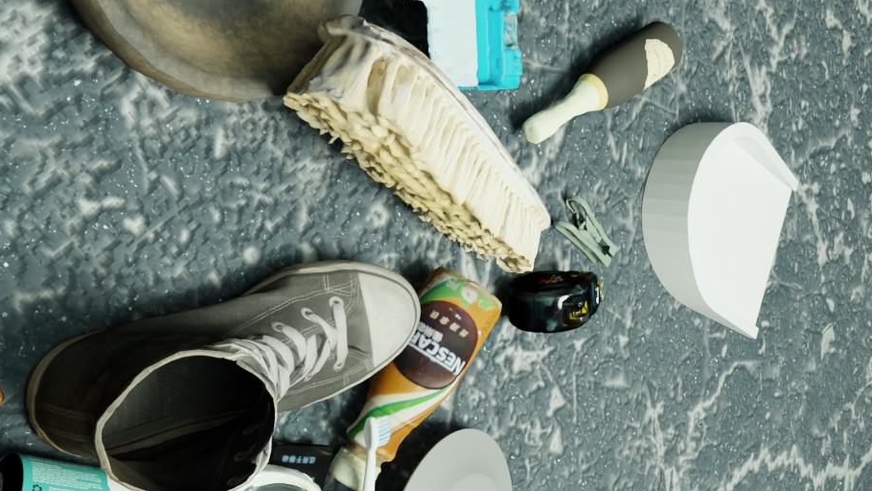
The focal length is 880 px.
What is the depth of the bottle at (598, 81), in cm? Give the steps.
Opposite edges: (527, 139), (677, 34)
Real size parallel to the image plane ≈ 15.4 cm
Size in pixels = √((677 − 527)² + (139 − 34)²) = 183 px
Depth = focal length × real size ÷ size in pixels = 880 × 15.4 ÷ 183 = 74.1 cm
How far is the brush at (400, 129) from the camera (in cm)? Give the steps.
Opposite edges: (319, 33), (549, 225)
Real size parallel to the image plane ≈ 19.1 cm
Size in pixels = √((549 − 319)² + (225 − 33)²) = 300 px
Depth = focal length × real size ÷ size in pixels = 880 × 19.1 ÷ 300 = 56.0 cm
